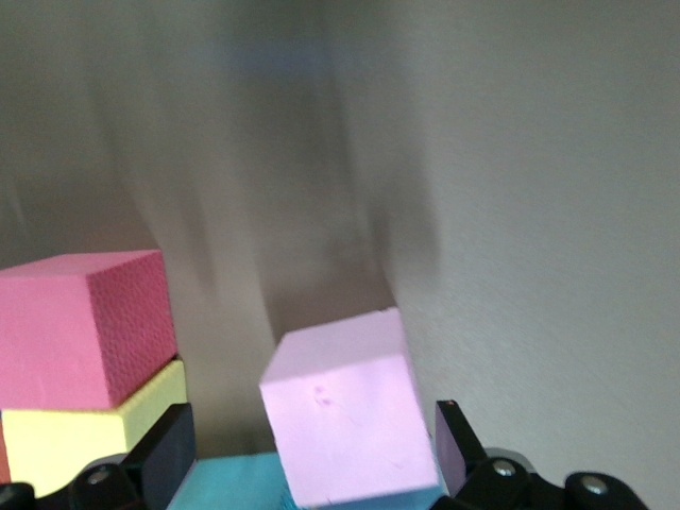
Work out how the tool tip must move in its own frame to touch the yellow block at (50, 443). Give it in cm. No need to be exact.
12 to the left, then 3 down, then 2 forward
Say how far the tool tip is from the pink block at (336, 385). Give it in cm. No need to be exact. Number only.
2
